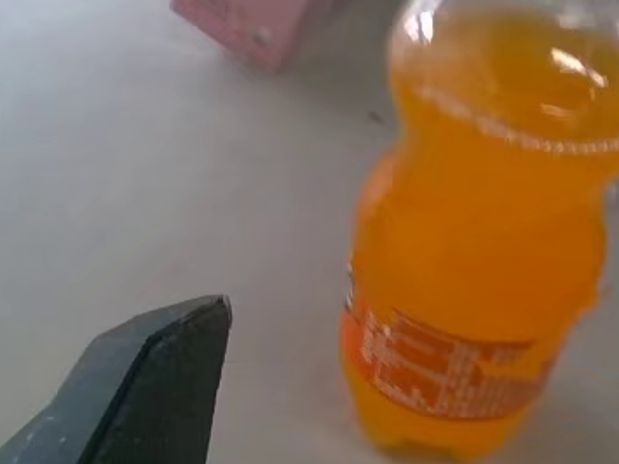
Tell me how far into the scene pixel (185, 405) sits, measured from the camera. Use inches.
3.4 in

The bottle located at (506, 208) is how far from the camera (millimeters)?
125 mm

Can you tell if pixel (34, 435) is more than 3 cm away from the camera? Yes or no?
Yes

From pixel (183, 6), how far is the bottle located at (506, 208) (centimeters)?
23.7 cm

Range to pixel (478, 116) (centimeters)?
11.6 cm

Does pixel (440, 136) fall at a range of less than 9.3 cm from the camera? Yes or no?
No

